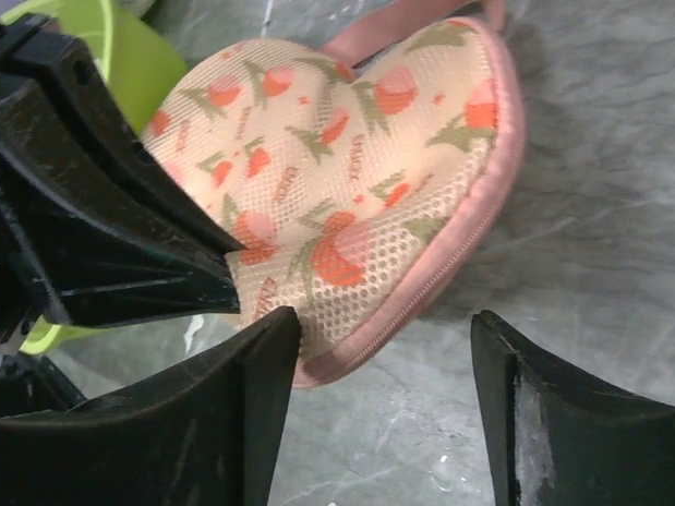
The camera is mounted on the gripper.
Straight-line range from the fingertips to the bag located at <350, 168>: 10 cm.
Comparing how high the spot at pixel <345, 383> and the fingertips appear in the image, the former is lower.
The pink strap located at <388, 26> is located 19 cm from the end effector's fingertips.
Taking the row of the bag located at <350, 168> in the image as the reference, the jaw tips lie below it.
